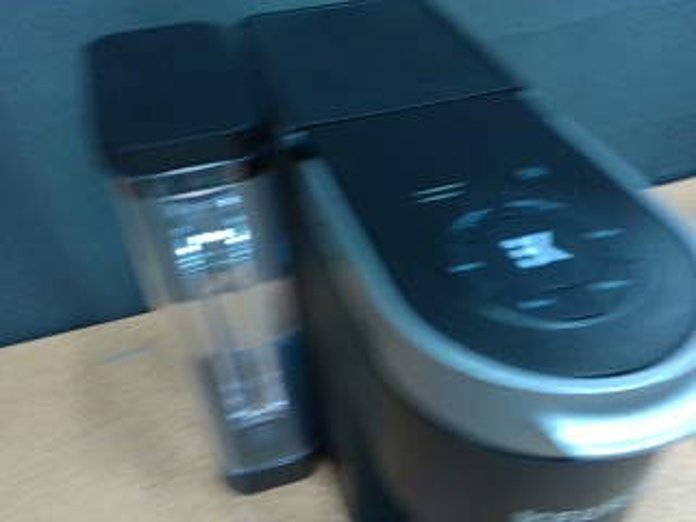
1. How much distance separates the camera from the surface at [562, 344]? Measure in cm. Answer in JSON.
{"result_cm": 20}
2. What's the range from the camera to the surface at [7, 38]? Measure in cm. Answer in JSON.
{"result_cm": 47}
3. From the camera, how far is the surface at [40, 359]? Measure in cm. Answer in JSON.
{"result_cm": 58}
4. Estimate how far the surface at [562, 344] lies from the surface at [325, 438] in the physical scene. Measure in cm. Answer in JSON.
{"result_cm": 29}
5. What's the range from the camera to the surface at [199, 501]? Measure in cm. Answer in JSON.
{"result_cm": 49}
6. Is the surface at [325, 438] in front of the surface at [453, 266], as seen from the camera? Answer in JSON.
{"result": false}
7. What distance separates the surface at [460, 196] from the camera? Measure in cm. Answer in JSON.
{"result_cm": 25}
